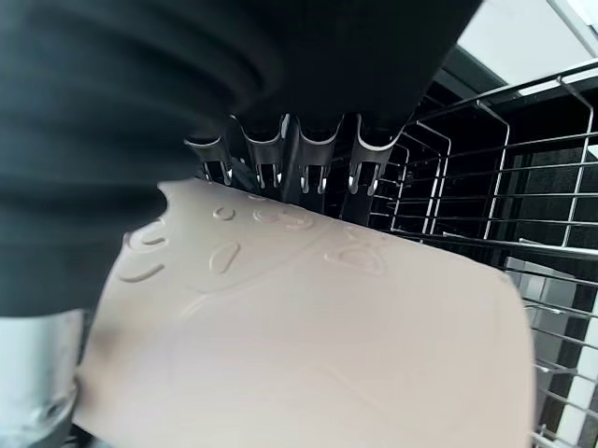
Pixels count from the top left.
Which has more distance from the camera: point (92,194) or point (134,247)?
point (134,247)

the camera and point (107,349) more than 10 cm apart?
No.

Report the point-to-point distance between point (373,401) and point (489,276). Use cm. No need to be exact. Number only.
5

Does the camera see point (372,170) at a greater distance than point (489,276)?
Yes.

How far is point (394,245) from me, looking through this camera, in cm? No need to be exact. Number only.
9

